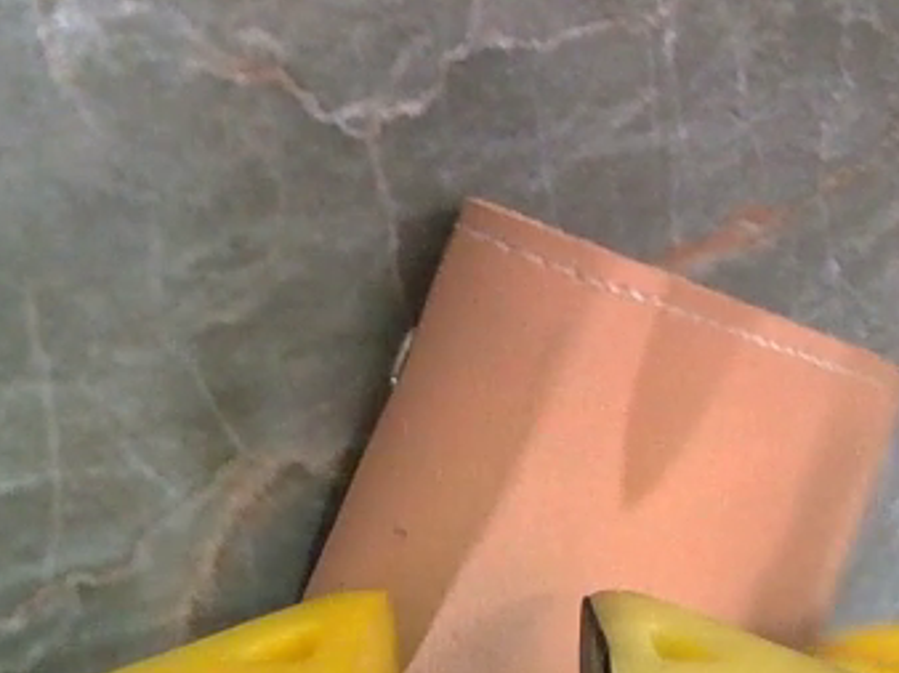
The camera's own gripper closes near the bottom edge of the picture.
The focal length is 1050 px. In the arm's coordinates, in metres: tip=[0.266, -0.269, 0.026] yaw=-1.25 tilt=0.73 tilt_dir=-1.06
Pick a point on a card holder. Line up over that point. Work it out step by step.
Card holder: at (652, 424)
Going straight down, the gripper lands at: (495, 653)
Error right in the image ≈ 0.015 m
Error up in the image ≈ 0.019 m
Image right, in the arm's axes = (cos(yaw), sin(yaw)) = (cos(-1.25), sin(-1.25)) = (0.315, -0.949)
Image up, in the arm's axes = (-sin(yaw), cos(yaw)) = (0.949, 0.315)
Move = error right · image right + error up · image up = 0.015 · (0.315, -0.949) + 0.019 · (0.949, 0.315) = (0.023, -0.008) m
Target = tip + move = (0.266, -0.269) + (0.023, -0.008) = (0.289, -0.277) m
Distance to move = √(0.023² + (-0.008)²) = 0.024 m
Lined up before moving (within 0.02 m)? 0.024 ≥ 0.02, so no
